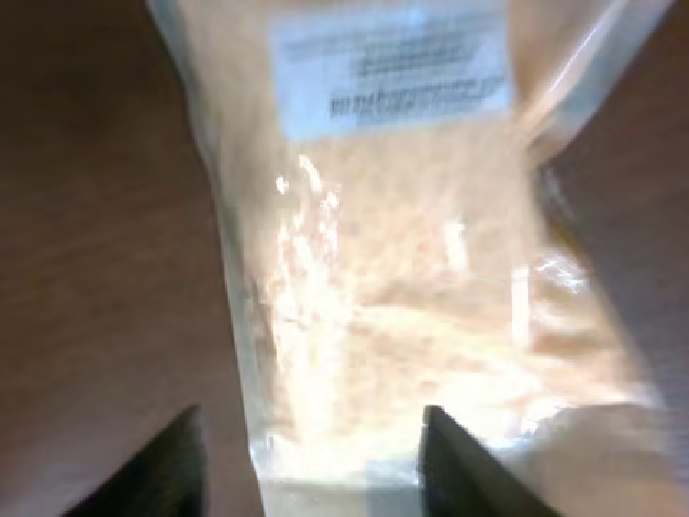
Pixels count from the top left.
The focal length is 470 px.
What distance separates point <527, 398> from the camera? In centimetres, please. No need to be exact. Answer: 19 centimetres.
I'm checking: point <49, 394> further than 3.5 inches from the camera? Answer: Yep.
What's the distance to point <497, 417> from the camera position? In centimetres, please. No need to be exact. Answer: 19 centimetres.
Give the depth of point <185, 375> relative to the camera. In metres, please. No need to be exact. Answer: 0.18 metres.
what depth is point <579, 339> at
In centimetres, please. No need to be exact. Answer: 19 centimetres.
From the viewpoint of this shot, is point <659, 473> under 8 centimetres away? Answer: Nope.
